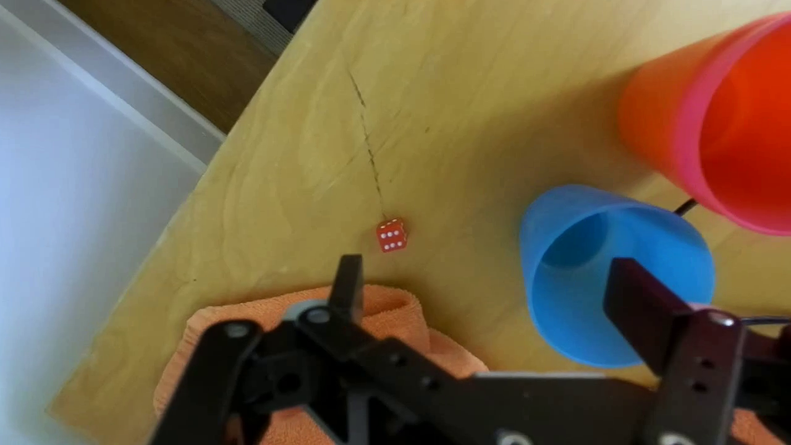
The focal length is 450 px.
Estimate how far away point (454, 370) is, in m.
0.271
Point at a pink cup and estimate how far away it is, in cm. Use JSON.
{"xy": [687, 136], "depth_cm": 16.2}
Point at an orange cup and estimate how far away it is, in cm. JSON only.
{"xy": [648, 117], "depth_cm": 20.1}
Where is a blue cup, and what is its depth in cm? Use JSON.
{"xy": [578, 282], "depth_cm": 26.7}
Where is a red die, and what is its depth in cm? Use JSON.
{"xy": [392, 236], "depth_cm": 26.7}
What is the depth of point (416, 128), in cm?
26.2
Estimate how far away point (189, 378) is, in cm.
9.1
